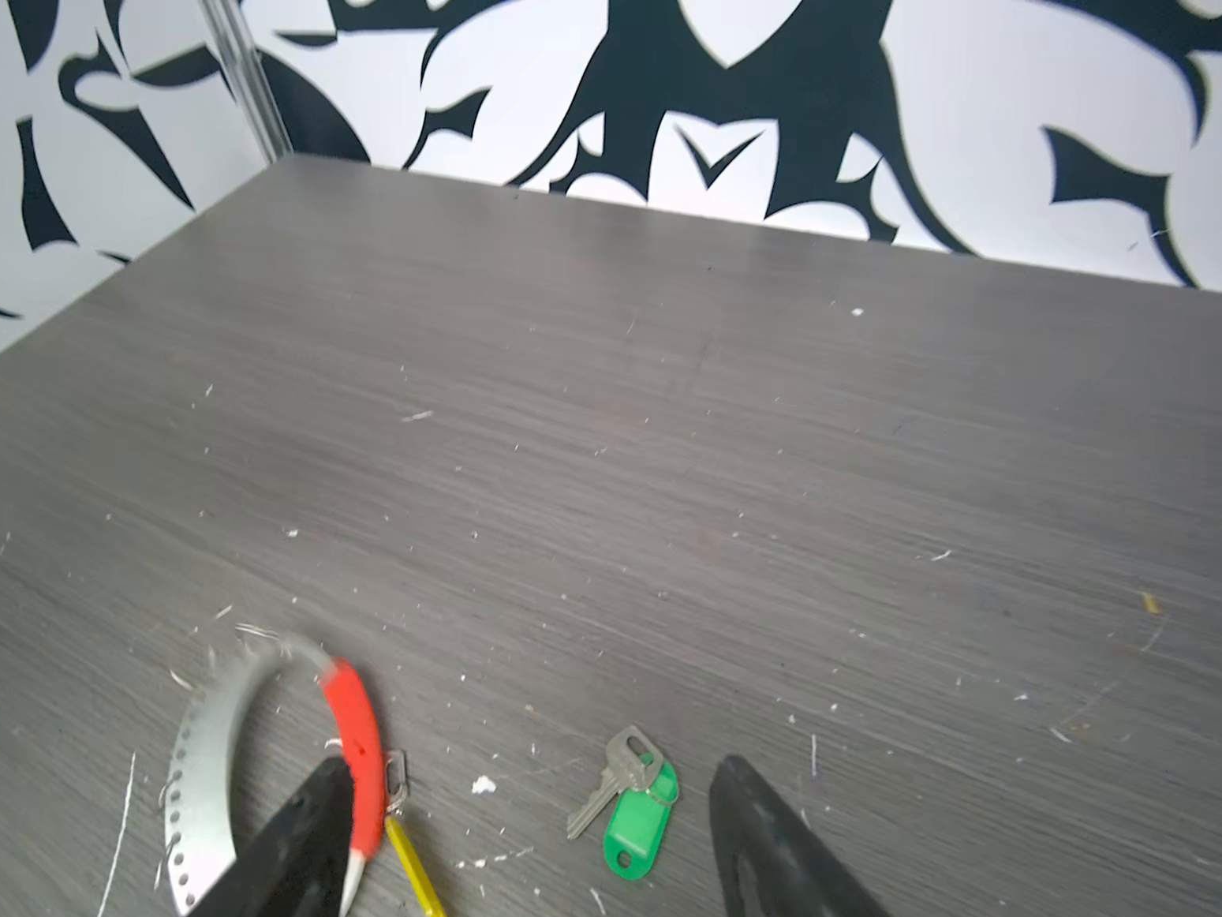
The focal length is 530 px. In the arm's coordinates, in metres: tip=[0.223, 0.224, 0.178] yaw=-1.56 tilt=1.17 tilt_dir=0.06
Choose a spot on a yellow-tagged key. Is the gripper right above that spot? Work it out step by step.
Yellow-tagged key: pixel (430, 902)
Spot straight below the gripper: (583, 882)
Error right in the image ≈ -0.063 m
Error up in the image ≈ -0.005 m
Image right, in the arm's axes = (cos(yaw), sin(yaw)) = (cos(-1.56), sin(-1.56)) = (0.011, -1.000)
Image up, in the arm's axes = (-sin(yaw), cos(yaw)) = (1.000, 0.011)
Move = error right * image right + error up * image up = -0.063 * (0.011, -1.000) + (-0.005) * (1.000, 0.011) = (-0.006, 0.063) m
Target = tip + move = (0.223, 0.224) + (-0.006, 0.063) = (0.217, 0.287) m
Length of the move = sqrt((-0.006)^2 + 0.063^2) = 0.063 m
Lined up (within 0.02 m)? 0.063 >= 0.02, so no
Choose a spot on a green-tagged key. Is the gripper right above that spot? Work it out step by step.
Green-tagged key: pixel (635, 830)
Spot straight below the gripper: (583, 882)
Error right in the image ≈ 0.024 m
Error up in the image ≈ 0.017 m
Image right, in the arm's axes = (cos(yaw), sin(yaw)) = (cos(-1.56), sin(-1.56)) = (0.011, -1.000)
Image up, in the arm's axes = (-sin(yaw), cos(yaw)) = (1.000, 0.011)
Move = error right * image right + error up * image up = 0.024 * (0.011, -1.000) + 0.017 * (1.000, 0.011) = (0.017, -0.024) m
Target = tip + move = (0.223, 0.224) + (0.017, -0.024) = (0.240, 0.200) m
Length of the move = sqrt(0.017^2 + (-0.024)^2) = 0.029 m
Lined up (within 0.02 m)? 0.029 >= 0.02, so no
